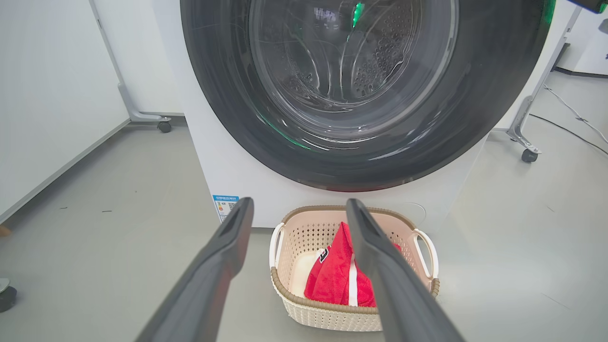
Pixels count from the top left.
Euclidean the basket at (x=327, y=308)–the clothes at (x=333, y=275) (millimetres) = 97
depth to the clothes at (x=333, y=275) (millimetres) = 439
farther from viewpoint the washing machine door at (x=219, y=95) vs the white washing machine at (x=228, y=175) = white washing machine
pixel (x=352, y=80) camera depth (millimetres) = 413
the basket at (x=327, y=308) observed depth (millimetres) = 345
